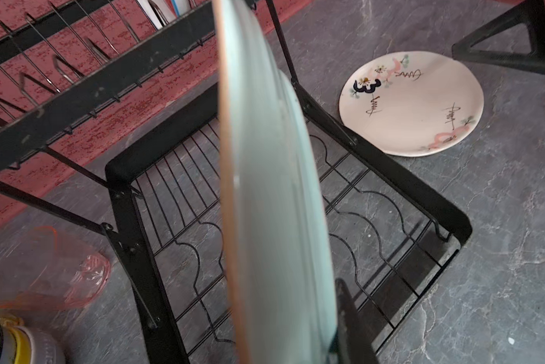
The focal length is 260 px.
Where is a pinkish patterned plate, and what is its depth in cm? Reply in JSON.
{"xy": [411, 97], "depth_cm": 40.8}
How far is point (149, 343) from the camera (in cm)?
23.3
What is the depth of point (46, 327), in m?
0.35
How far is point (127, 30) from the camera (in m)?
0.48
